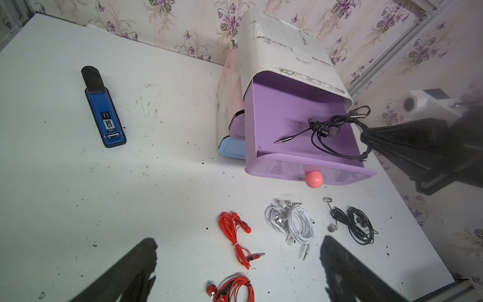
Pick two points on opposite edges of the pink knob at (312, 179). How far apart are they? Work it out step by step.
Real size ≈ 2.4 cm
Edge pixels: (305, 179), (323, 179)
Size in pixels = 323 - 305 = 18 px
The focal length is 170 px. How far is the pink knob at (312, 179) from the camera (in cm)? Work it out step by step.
Distance = focal length × real size / size in pixels = 170 × 2.4 / 18 = 22.7 cm
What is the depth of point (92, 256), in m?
0.240
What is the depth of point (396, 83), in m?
0.704
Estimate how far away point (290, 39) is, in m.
0.319
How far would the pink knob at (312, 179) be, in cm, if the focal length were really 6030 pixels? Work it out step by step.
Distance = focal length × real size / size in pixels = 6030 × 2.4 / 18 = 804.0 cm
